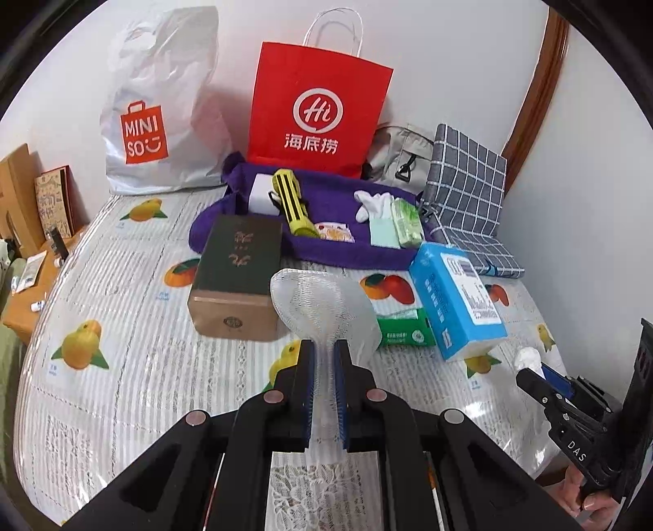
> Given the green packet at column 404, row 333 and the spot at column 259, row 331, return the one closer to the camera.
spot at column 259, row 331
> Given the fruit-print bedcover at column 122, row 346 and the purple fabric tray at column 200, row 230, return the one closer to the camera.
fruit-print bedcover
> Given the dark box at column 240, row 265 and the spot at column 516, row 166, return the one closer to the camera.
dark box at column 240, row 265
> Given the red bag at column 318, row 110 and the blue tissue pack at column 453, row 298, return the one closer to the camera.
blue tissue pack
> Given the spot at column 161, row 262 and the spot at column 498, row 310, return the one closer to the camera.
spot at column 161, row 262
